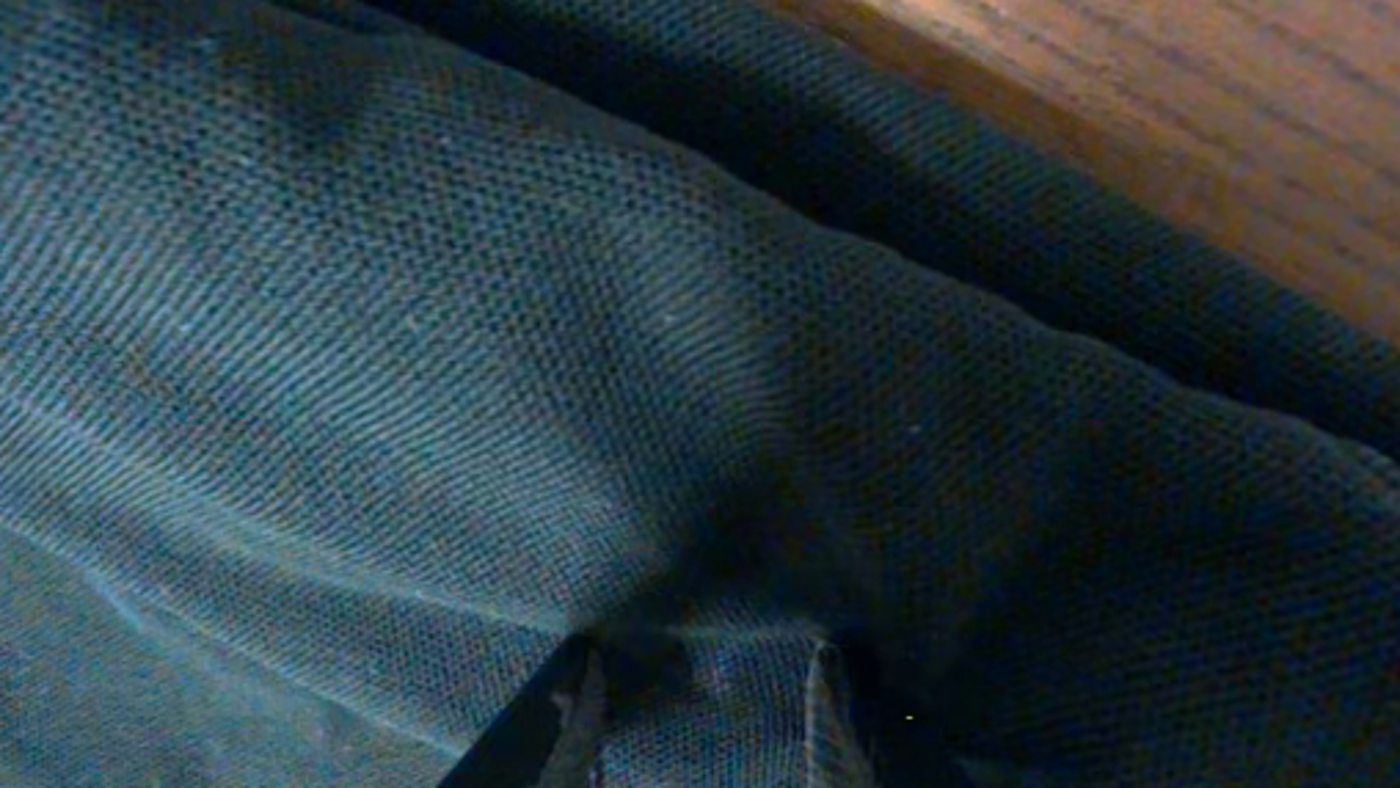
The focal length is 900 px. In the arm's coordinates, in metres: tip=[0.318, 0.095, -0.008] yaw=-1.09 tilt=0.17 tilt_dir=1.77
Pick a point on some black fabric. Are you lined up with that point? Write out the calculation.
Black fabric: at (359, 359)
Spot straight below the gripper: (708, 703)
Offset right in the image ≈ -0.031 m
Offset up in the image ≈ 0.040 m
Image right, in the arm's axes = (cos(yaw), sin(yaw)) = (cos(-1.09), sin(-1.09)) = (0.462, -0.887)
Image up, in the arm's axes = (-sin(yaw), cos(yaw)) = (0.887, 0.462)
Move = offset right × image right + offset up × image up = -0.031 × (0.462, -0.887) + 0.040 × (0.887, 0.462) = (0.021, 0.046) m
Target = tip + move = (0.318, 0.095) + (0.021, 0.046) = (0.339, 0.141) m
Length of the move = √(0.021² + 0.046²) = 0.051 m
Lined up (within 0.02 m)? 0.051 ≥ 0.02, so no
